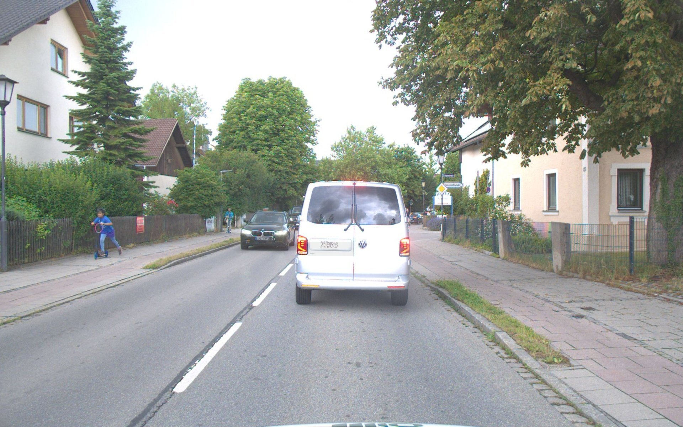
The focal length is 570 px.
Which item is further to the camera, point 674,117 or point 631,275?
point 631,275

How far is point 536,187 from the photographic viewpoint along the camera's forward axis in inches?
932

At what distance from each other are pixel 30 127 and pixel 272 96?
35.5 meters

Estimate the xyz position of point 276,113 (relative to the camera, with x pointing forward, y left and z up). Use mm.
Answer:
(57259, 7068, 9152)

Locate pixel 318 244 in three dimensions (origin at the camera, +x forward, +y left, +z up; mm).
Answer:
(8783, 432, -504)

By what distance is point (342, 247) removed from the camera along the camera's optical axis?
8.78 meters

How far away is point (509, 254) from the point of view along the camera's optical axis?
17.3 meters

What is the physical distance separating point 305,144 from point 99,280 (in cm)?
4834

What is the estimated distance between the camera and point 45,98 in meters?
23.9

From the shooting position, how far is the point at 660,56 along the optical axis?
8.59 meters

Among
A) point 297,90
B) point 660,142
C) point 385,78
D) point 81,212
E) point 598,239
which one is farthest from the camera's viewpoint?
point 297,90

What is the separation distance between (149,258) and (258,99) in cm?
4264

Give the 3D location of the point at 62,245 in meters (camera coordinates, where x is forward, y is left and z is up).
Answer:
(16.02, 7.93, -0.94)

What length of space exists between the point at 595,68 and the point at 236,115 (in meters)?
47.8

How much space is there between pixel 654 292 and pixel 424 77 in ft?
23.1

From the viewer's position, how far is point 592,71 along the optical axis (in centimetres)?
1558

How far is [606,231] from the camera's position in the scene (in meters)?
19.3

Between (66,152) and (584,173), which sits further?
(66,152)

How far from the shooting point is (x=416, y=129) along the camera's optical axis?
1434 centimetres

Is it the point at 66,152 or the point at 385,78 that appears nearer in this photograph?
the point at 385,78

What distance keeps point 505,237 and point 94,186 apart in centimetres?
1460

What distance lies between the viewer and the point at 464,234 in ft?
78.3

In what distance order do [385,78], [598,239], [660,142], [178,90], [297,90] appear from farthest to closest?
[297,90], [178,90], [598,239], [385,78], [660,142]
